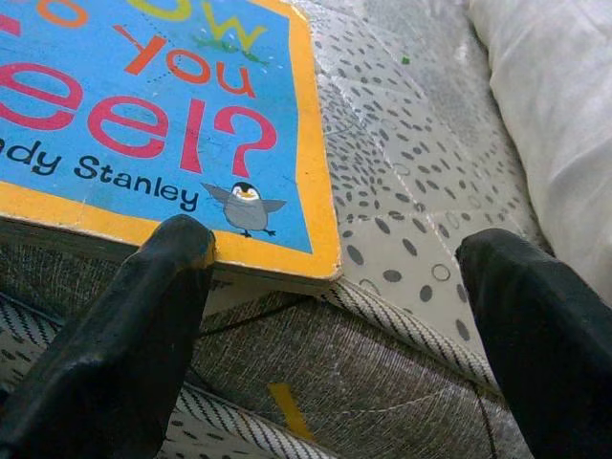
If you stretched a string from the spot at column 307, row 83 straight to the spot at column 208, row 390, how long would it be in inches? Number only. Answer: 6
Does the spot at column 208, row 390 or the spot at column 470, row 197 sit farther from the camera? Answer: spot at column 470, row 197
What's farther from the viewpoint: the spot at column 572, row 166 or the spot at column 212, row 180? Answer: spot at column 572, row 166
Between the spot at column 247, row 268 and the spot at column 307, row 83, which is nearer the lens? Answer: spot at column 247, row 268
